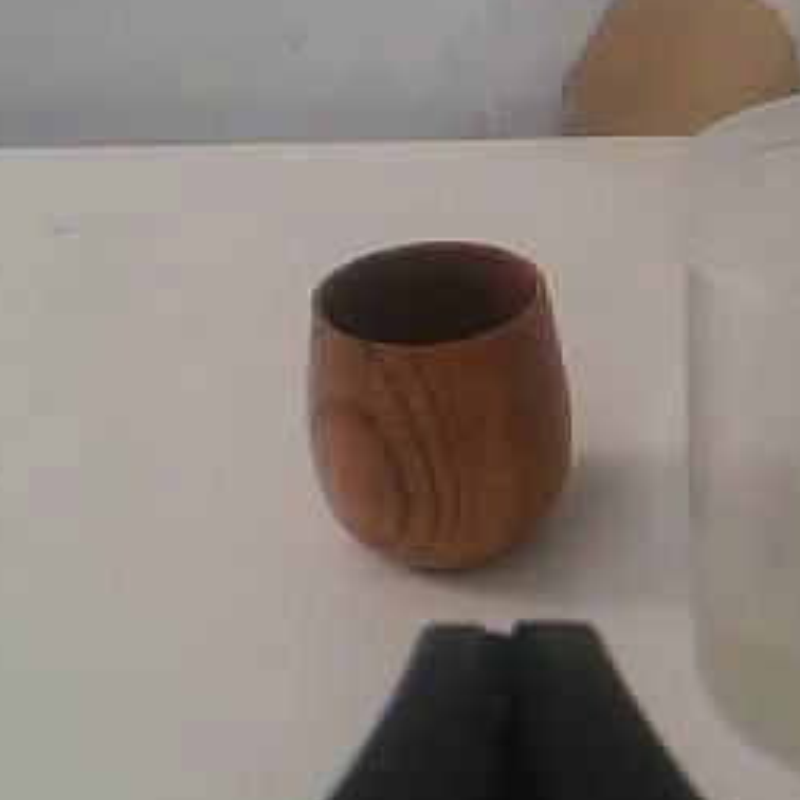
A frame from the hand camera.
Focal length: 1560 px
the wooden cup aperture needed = 3 inches
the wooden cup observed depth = 16 inches
